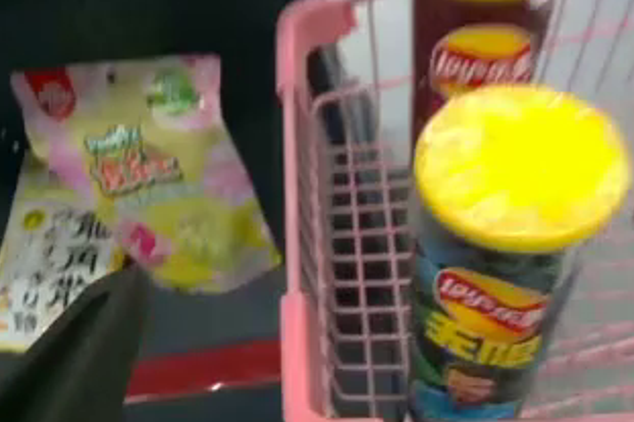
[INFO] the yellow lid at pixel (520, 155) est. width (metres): 0.064
